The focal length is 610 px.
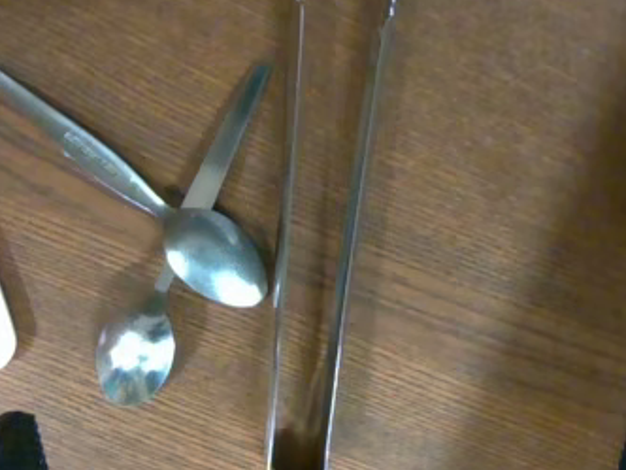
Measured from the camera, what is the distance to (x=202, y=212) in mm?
228

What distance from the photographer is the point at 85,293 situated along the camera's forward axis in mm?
230

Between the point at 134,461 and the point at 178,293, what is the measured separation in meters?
0.06

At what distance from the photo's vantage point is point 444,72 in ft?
0.80

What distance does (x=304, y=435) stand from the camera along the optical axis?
0.23 metres

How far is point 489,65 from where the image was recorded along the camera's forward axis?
246 mm

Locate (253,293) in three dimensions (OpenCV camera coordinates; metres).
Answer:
(-0.022, 0.022, 0.231)

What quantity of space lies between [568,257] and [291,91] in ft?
0.43

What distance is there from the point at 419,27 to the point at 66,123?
142 millimetres

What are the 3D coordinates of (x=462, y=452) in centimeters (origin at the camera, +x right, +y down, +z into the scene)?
(5.9, 8.5, 23.9)

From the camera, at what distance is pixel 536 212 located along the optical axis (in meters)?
0.24

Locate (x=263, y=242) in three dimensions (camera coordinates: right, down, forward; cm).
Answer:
(-1.9, 0.3, 23.7)

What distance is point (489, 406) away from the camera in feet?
0.79

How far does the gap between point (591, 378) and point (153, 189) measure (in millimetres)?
189

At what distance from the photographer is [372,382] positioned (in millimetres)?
237

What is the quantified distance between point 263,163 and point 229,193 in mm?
17

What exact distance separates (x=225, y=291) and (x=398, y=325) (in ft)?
0.22

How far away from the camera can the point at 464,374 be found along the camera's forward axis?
240 mm
